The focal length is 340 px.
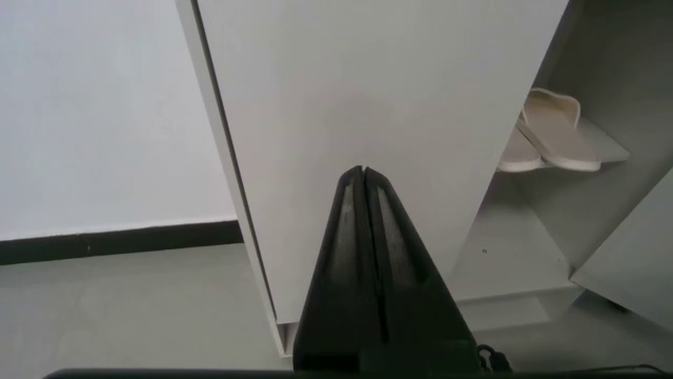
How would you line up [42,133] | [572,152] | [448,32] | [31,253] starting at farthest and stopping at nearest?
[31,253], [42,133], [572,152], [448,32]

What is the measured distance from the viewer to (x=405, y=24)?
22.0 centimetres

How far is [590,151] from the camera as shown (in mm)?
443

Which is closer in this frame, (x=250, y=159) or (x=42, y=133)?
(x=250, y=159)

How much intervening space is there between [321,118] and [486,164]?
0.17 metres

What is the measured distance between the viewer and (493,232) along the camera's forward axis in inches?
25.39

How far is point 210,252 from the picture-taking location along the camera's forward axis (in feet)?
2.54

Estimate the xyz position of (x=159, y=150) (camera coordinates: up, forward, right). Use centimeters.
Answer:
(7.7, 60.8, -31.3)

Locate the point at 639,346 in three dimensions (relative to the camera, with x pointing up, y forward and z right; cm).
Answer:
(-29.2, 65.2, 57.8)

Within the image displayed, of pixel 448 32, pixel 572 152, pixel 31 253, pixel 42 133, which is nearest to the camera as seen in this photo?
pixel 448 32

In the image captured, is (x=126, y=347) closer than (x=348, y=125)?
No

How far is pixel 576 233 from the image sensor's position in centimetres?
57.6

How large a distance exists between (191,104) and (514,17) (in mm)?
480

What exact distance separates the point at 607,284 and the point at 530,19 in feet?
1.60

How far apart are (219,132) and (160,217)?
22.06 inches

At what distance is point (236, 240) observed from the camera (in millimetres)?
783

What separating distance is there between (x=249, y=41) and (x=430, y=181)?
8.01 inches

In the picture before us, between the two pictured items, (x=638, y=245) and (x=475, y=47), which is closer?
(x=475, y=47)

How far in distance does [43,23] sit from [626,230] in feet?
2.72

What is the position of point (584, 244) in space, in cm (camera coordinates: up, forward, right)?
(-8.4, 56.0, 40.7)

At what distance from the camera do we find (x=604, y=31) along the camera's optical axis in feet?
1.64

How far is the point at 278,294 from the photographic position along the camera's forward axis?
16.79 inches

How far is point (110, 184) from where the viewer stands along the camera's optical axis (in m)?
0.65
